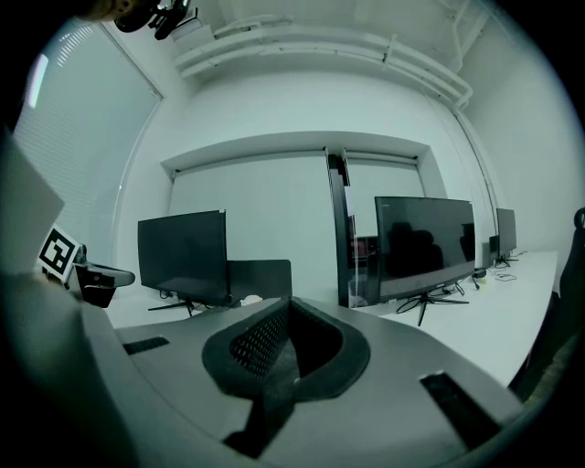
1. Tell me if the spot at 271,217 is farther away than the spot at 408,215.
yes
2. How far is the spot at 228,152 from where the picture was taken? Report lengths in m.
0.866
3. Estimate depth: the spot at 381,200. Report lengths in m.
0.417
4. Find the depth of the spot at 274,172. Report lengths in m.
0.880
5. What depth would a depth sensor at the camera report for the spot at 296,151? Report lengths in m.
0.894
